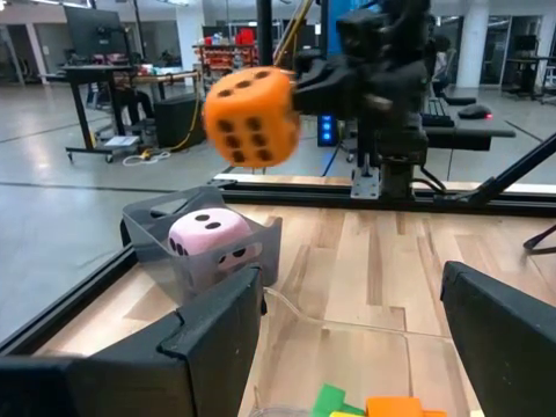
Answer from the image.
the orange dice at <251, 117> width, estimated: 8.8 centimeters
